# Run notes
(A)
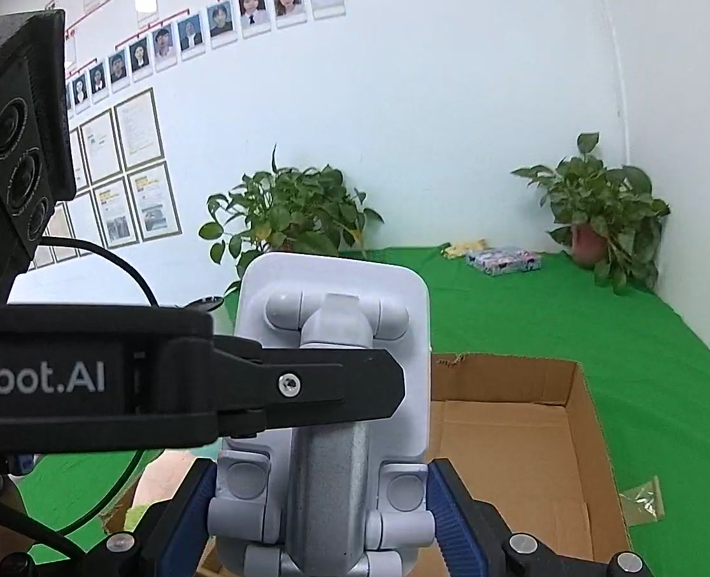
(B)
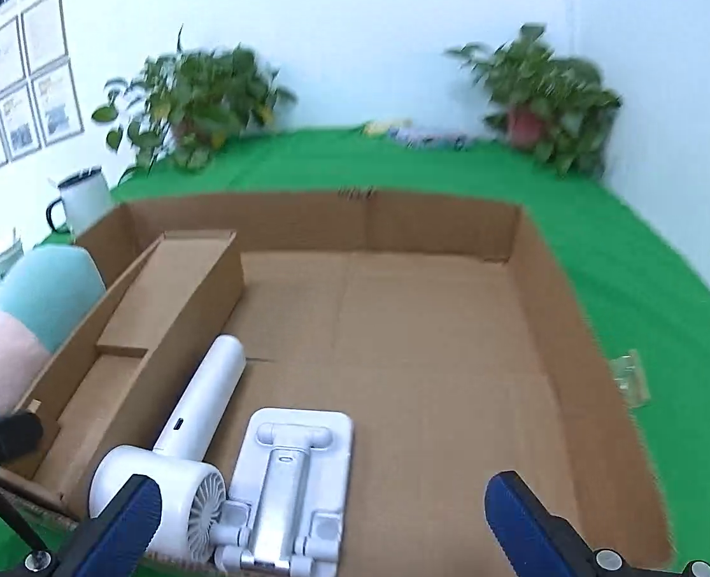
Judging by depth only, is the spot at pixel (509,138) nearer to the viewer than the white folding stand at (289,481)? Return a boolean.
False

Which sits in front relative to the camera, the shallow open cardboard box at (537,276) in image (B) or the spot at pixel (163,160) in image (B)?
Between the spot at pixel (163,160) in image (B) and the shallow open cardboard box at (537,276) in image (B), the nearer to the camera turns out to be the shallow open cardboard box at (537,276) in image (B).

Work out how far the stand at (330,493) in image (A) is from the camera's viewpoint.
The camera sees the stand at (330,493) in image (A) at a depth of 0.091 meters.

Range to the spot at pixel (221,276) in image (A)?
Looking through the camera, the spot at pixel (221,276) in image (A) is about 1.534 meters away.

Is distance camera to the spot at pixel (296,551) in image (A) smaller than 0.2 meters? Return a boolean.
True

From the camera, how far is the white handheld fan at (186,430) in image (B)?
The white handheld fan at (186,430) in image (B) lies at roughly 0.193 meters from the camera.

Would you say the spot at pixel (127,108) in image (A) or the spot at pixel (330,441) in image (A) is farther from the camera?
Of the pair the spot at pixel (127,108) in image (A) and the spot at pixel (330,441) in image (A), the one farther out is the spot at pixel (127,108) in image (A).

